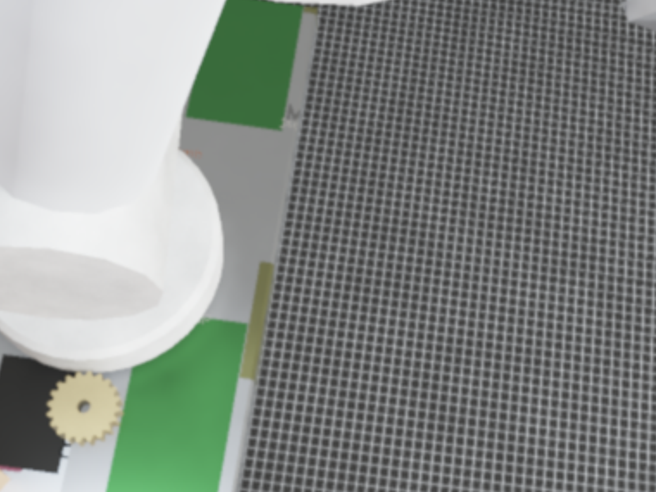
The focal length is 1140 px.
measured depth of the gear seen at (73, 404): 62.7 centimetres
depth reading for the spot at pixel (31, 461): 62.8 centimetres
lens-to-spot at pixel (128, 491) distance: 62.4 centimetres
